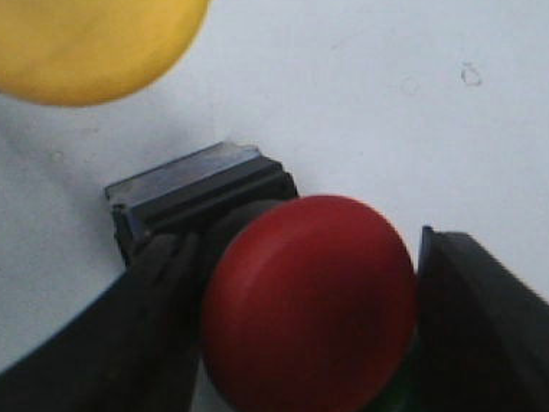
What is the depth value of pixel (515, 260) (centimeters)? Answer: Approximately 23.7cm.
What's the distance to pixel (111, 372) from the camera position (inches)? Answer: Roughly 3.2in from the viewpoint.
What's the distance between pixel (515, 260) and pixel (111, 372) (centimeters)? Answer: Approximately 18.5cm.
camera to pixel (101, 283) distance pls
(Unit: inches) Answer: Roughly 6.9in from the viewpoint.
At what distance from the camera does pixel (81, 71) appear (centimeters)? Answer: Around 9.1cm.
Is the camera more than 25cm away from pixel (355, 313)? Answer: No.
